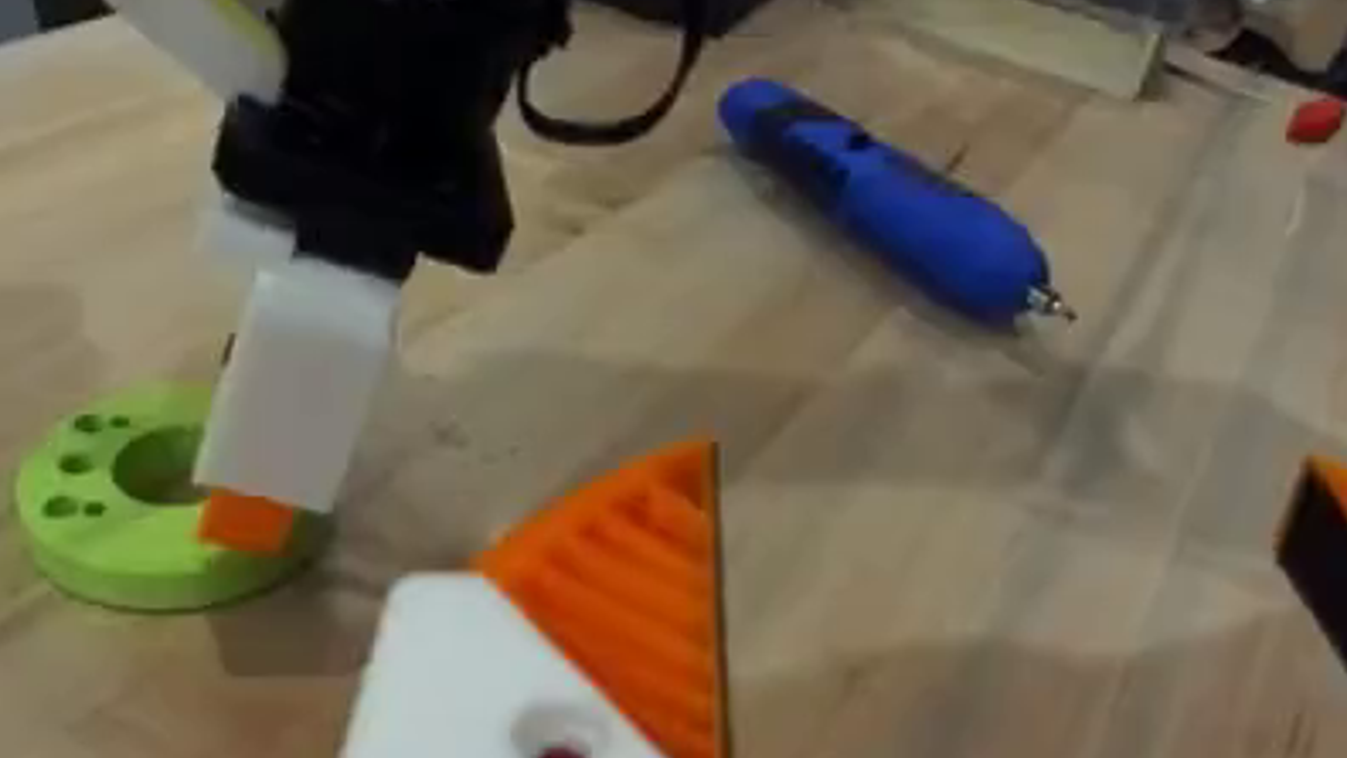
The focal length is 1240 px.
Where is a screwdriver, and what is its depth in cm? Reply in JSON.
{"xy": [957, 246], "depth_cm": 53.8}
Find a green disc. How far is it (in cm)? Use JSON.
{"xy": [110, 501], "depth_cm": 35.7}
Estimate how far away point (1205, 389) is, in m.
0.542
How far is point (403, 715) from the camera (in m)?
0.133
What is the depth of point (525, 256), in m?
0.539
